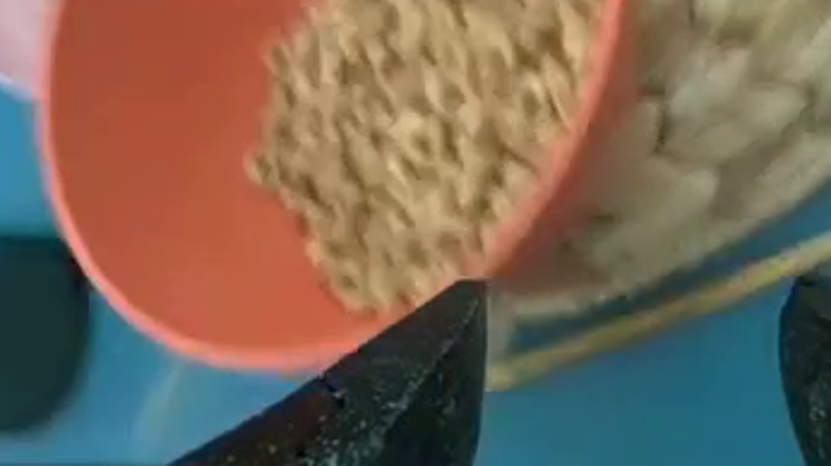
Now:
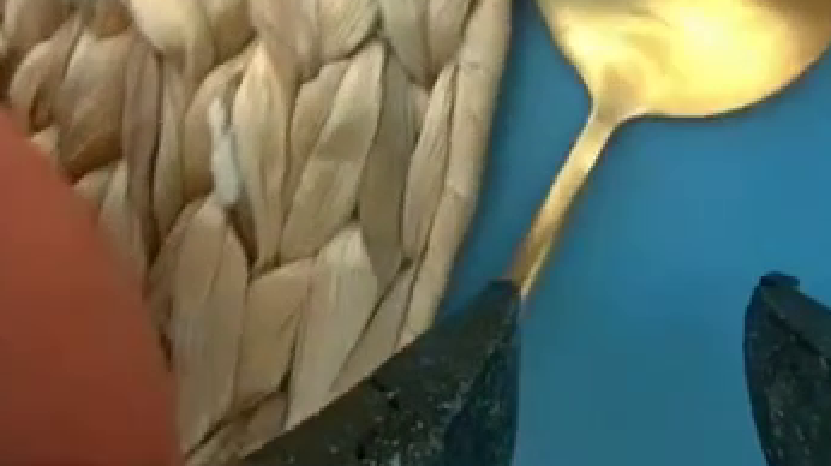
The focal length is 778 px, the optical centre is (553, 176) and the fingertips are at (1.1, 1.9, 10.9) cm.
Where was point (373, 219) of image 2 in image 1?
[730, 177]
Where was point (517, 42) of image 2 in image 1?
out of view
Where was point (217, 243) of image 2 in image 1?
[646, 124]
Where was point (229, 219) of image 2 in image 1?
[661, 117]
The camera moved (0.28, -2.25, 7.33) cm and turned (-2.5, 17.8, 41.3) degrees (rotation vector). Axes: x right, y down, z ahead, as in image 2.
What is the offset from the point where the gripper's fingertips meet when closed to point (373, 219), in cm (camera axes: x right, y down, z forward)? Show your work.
Same point in image 1: (730, 177)
Lens distortion: small
Corrected for the turn = (730, 177) rotated by (2.5, -17.8, -41.3) degrees = (451, 114)
Parallax in y = 114 - 219 = -105 px
Pixels from centre = 114 - 176 = -62 px
Depth = (focal length · move down - pixels from centre · move ahead) / parallax = (778 · (-2.25) - (-62) · 7.33) / (-105) = (-1750.5 - (-454.46)) / (-105) = -1296.04 / (-105) = 12.3 cm
Right of the camera = (x - centre x) · depth / focal length = (373 - 553) · 12.3 / 778 = -2.8 cm
Down from the camera = (y - centre y) · depth / focal length = (219 - 176) · 12.3 / 778 = 0.7 cm
From the fingertips = (right, down, depth) - fingertips = (-2.8, 0.7, 12.3) - (1.1, 1.9, 10.9) = (-3.9, -1.2, 1.4) cm
Between the fingers? no
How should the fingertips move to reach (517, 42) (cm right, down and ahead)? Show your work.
Same point in image 1: out of view, so can't triangulate
Estimated depth ≈ 12.5 cm
Right of the camera = (x - centre x) · depth / focal length = (517 - 553) · 12.5 / 778 = -0.6 cm
Down from the camera = (y - centre y) · depth / focal length = (42 - 176) · 12.5 / 778 = -2.2 cm
From the fingertips = (right, down, depth) - fingertips = (-0.6, -2.2, 12.5) - (1.1, 1.9, 10.9) = (-1.7, -4.1, 1.6) cm
Between the fingers? no
